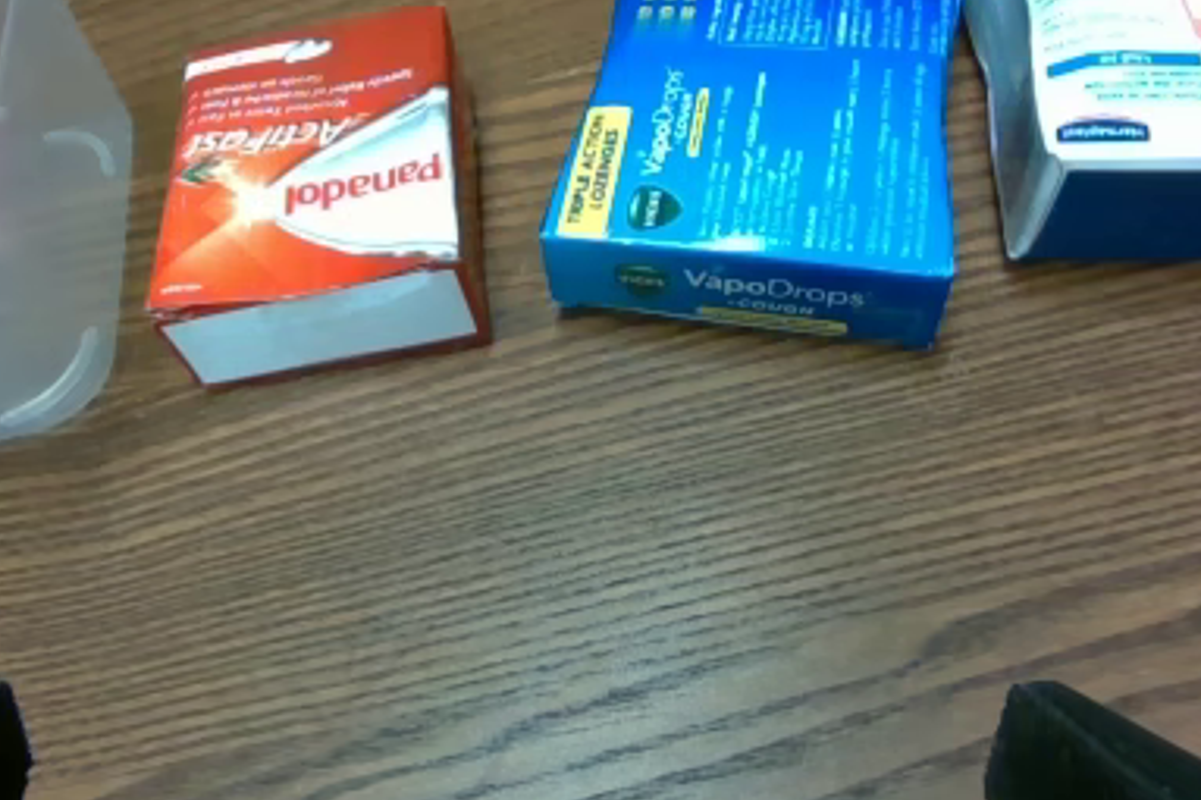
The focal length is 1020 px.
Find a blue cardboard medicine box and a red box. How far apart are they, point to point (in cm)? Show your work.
Blue cardboard medicine box: at (747, 202), depth ≈ 20.2 cm
Red box: at (318, 271), depth ≈ 21.5 cm
Difference in the image plane ≈ 8.8 cm
Depth difference = 21.5 − 20.2 = 1.3 cm
Distance = √(difference in the image plane² + depth difference²) = √(8.8² + 1.3²) = 8.9 cm
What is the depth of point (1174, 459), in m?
0.191
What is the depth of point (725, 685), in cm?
18.4
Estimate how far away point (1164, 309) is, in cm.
20.8
